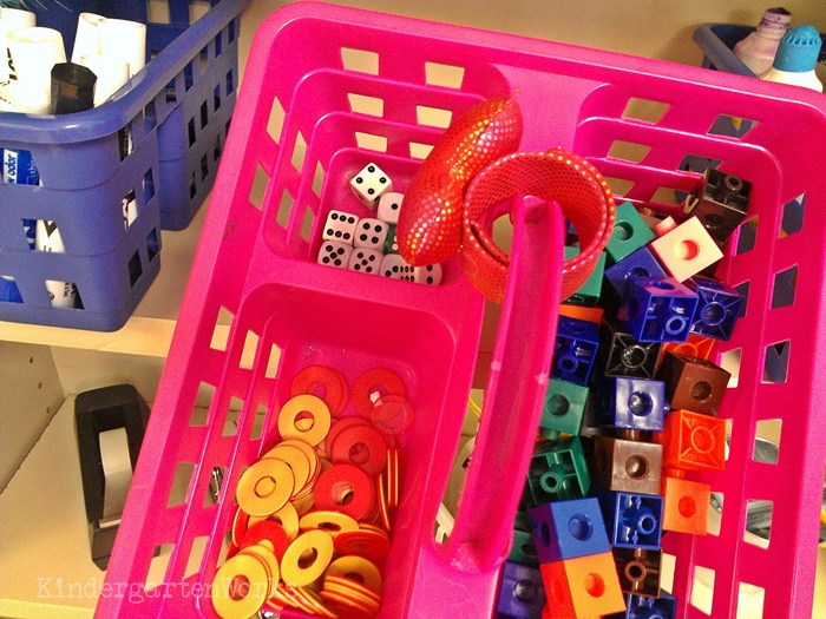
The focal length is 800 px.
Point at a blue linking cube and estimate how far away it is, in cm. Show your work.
Pixel: (569, 529)
Endpoints: (533, 533), (604, 527)
Span in pixels = √((604 - 533)² + (533 - 527)²) = 71 px
Physical span ≈ 2.3 cm
Distance from the camera = focal length × physical span / span in pixels = 800 × 2.3 / 71 = 25.9 cm
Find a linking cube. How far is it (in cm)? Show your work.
Pixel: (583, 586)
Endpoints: (543, 584), (621, 590)
Span in pixels = √((621 - 543)² + (590 - 584)²) = 78 px
Physical span ≈ 2.5 cm
Distance from the camera = focal length × physical span / span in pixels = 800 × 2.5 / 78 = 25.6 cm
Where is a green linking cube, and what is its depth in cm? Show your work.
Pixel: (558, 472)
Endpoints: (535, 502), (581, 441)
Span in pixels = √((581 - 535)² + (502 - 441)²) = 76 px
Physical span ≈ 2.6 cm
Distance from the camera = focal length × physical span / span in pixels = 800 × 2.6 / 76 = 27.4 cm
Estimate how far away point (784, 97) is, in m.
0.262
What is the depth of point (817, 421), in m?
0.252
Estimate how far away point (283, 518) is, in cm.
31.6
